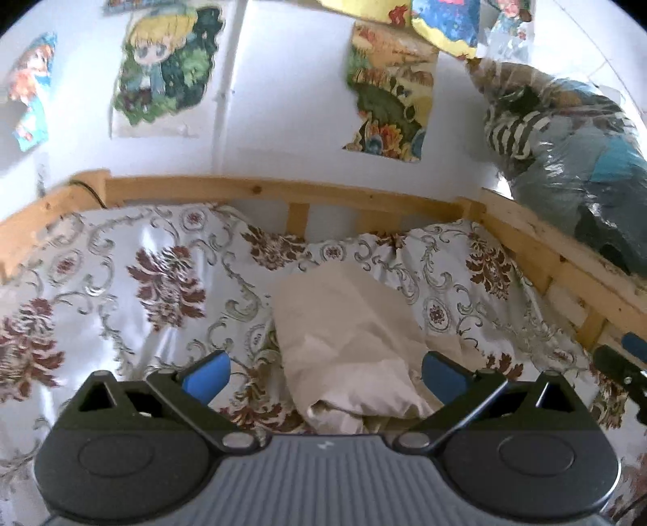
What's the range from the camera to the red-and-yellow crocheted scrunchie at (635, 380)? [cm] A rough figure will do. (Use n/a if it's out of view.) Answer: n/a
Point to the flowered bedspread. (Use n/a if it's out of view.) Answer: (121, 283)
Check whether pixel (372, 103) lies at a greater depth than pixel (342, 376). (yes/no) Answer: Yes
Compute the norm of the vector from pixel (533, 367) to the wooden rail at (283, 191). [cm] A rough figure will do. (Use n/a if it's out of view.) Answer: Approx. 65 cm
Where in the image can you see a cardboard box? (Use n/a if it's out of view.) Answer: n/a
